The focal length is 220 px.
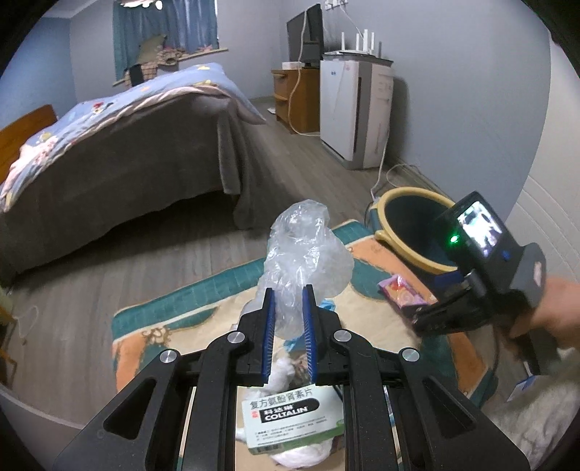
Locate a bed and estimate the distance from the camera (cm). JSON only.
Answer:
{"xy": [109, 152], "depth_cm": 50.7}

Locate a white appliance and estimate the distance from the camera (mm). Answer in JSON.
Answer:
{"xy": [353, 109], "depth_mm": 864}

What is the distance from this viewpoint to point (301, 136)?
4.801ft

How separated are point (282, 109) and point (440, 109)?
1.21m

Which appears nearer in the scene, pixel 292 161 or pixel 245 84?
pixel 292 161

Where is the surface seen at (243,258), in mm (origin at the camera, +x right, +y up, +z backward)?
(-147, -61, -686)

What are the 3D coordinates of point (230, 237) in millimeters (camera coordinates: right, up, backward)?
(-211, 7, -759)

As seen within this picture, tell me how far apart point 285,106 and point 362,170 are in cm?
82.7

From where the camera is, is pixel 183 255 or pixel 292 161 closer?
pixel 183 255

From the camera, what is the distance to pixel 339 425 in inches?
6.18

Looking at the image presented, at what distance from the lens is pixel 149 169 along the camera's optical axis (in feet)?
1.92

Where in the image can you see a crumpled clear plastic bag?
(305,250)

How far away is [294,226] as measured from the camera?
0.492ft

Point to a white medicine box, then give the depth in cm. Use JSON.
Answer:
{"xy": [292, 422], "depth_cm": 16.5}

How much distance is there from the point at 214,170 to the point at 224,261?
0.944ft

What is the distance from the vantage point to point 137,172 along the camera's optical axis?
577 millimetres

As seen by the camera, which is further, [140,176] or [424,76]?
[424,76]

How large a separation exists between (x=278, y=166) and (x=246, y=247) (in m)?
0.58

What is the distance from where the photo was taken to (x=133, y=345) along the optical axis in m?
0.25

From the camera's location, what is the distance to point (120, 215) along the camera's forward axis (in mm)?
640

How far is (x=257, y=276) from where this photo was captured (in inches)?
13.51
